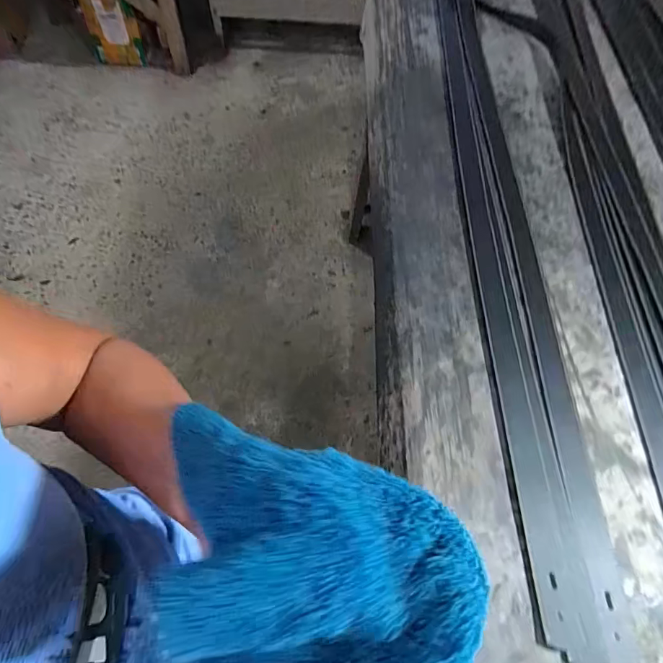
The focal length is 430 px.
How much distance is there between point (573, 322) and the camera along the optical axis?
52.4 cm

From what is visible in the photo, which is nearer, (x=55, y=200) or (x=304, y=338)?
(x=304, y=338)

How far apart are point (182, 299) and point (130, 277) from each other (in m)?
0.192

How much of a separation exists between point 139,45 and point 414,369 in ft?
6.616

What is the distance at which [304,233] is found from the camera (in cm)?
162.1

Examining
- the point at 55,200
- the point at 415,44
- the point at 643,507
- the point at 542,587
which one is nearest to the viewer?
the point at 542,587

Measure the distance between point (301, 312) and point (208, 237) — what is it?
0.468 meters

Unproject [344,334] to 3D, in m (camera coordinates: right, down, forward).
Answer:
(0.039, 0.016, 1.375)

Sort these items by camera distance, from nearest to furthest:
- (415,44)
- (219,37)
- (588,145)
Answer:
(588,145) < (415,44) < (219,37)

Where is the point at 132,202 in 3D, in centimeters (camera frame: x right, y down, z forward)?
(-72.9, -46.2, 160.0)

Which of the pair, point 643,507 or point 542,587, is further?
point 643,507

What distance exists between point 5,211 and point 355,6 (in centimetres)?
168.6

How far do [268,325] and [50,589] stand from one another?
1204mm

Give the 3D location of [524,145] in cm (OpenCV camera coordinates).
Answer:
(28.9, -27.5, 68.1)

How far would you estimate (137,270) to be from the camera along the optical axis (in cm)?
146.3

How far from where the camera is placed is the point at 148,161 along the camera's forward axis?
5.610ft

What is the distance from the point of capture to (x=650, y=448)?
17.52 inches

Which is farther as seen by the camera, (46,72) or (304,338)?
(46,72)

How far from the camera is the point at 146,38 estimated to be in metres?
1.856

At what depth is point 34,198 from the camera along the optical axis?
1.562 m

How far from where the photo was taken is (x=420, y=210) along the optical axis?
0.596m

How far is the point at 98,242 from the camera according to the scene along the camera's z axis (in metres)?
1.508

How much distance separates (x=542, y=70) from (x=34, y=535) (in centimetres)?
94.0
